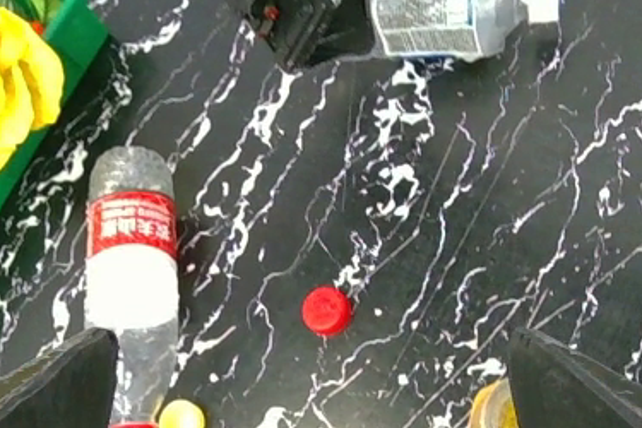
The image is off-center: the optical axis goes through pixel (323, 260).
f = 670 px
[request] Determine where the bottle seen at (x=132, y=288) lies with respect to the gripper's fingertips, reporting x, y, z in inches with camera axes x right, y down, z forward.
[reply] (-5.2, 0.0, 12.5)
